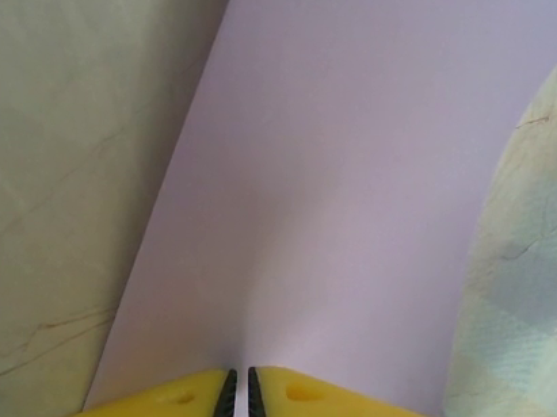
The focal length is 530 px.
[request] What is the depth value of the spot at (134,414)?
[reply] The camera is 2.8 inches from the spot at (134,414).
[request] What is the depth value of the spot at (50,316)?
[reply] The camera is 2.4 inches from the spot at (50,316).
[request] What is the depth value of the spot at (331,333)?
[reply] The camera is 4.6 inches from the spot at (331,333).
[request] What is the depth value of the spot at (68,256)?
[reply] The camera is 2.3 inches from the spot at (68,256).
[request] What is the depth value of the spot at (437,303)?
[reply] The camera is 6.0 inches from the spot at (437,303).
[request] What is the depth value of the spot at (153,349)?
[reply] The camera is 3.1 inches from the spot at (153,349).
